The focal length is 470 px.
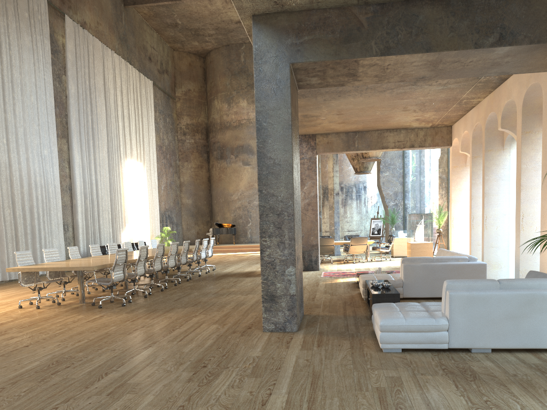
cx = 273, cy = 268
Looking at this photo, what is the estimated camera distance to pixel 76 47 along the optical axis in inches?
649

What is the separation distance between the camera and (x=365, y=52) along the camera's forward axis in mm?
5479

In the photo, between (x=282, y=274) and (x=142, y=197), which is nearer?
(x=282, y=274)

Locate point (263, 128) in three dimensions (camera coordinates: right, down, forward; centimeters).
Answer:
(-12, -170, 572)

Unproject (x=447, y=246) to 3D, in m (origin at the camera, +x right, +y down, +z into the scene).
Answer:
(6.29, -0.80, 16.98)

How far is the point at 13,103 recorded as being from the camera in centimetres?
1324

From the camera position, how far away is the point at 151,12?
22.1 meters

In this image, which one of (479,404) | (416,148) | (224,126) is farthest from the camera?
(224,126)

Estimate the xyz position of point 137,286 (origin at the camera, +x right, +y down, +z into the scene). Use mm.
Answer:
(-2986, 407, 10311)

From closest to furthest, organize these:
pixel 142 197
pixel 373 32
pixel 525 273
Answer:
pixel 373 32 → pixel 525 273 → pixel 142 197

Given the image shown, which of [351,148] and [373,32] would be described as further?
[351,148]

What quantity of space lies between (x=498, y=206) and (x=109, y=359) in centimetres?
856

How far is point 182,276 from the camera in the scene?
1200 cm

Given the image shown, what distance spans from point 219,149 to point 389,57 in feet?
75.1

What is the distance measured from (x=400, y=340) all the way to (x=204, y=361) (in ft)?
6.55

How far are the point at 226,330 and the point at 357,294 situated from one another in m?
3.48

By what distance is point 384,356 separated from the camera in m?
4.68

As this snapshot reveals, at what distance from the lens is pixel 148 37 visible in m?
23.4

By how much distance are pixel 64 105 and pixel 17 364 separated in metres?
13.7

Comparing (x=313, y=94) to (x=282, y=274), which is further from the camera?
(x=313, y=94)

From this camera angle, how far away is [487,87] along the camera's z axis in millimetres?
9051

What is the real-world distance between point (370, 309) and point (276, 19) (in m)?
3.96

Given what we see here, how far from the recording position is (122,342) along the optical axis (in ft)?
18.5
